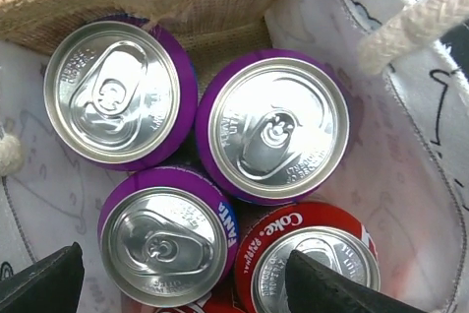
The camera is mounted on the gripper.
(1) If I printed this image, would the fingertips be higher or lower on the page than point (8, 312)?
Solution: Higher
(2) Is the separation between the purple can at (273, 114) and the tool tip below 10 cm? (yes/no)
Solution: Yes
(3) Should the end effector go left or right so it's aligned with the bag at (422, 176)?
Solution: Right
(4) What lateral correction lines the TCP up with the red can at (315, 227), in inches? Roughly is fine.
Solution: Right by 2 in
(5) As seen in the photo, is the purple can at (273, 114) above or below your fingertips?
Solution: Above
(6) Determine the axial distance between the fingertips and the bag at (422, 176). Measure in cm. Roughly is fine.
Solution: 2 cm
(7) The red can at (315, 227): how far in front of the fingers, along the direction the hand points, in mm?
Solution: 14 mm
